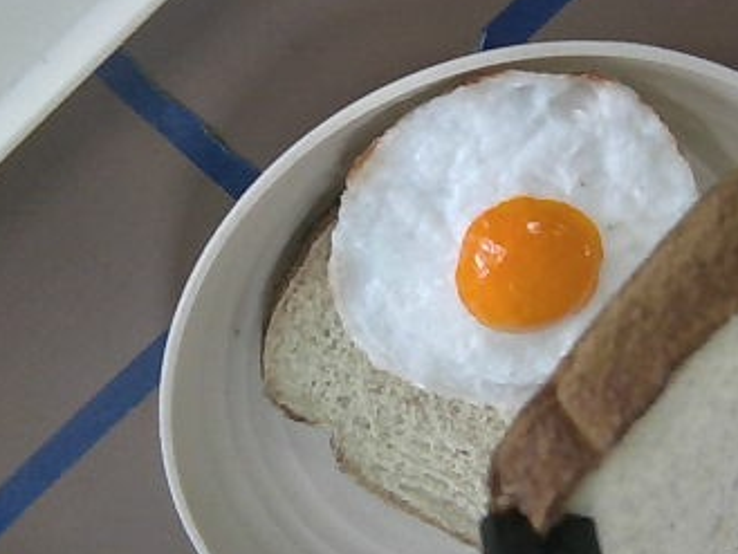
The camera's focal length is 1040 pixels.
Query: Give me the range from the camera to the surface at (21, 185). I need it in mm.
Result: 267 millimetres
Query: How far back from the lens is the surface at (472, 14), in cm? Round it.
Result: 25 centimetres
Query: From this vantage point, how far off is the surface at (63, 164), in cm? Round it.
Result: 26 centimetres
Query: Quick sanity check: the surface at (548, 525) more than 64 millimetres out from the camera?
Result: yes
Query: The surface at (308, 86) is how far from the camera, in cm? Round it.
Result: 26 centimetres
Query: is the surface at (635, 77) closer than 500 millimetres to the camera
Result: yes
